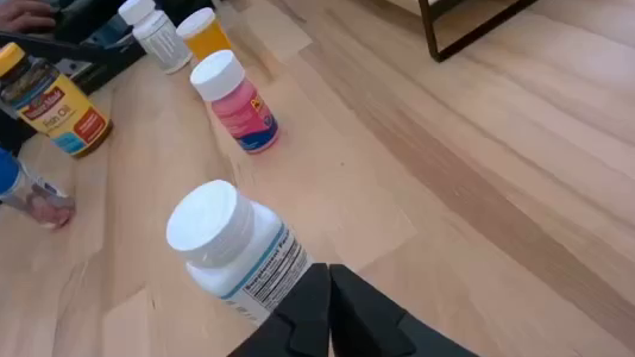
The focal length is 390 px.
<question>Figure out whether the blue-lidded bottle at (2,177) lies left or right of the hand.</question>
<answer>Left.</answer>
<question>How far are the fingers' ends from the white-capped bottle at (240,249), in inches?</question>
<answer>2.9 in.</answer>
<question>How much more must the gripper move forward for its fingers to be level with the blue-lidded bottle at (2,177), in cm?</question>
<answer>25.7 cm.</answer>
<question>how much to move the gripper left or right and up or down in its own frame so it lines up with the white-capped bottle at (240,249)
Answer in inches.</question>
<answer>Left by 1.4 in, down by 0.8 in.</answer>
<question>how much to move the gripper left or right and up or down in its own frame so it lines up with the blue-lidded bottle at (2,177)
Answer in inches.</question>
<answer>Left by 11.3 in, down by 1.7 in.</answer>
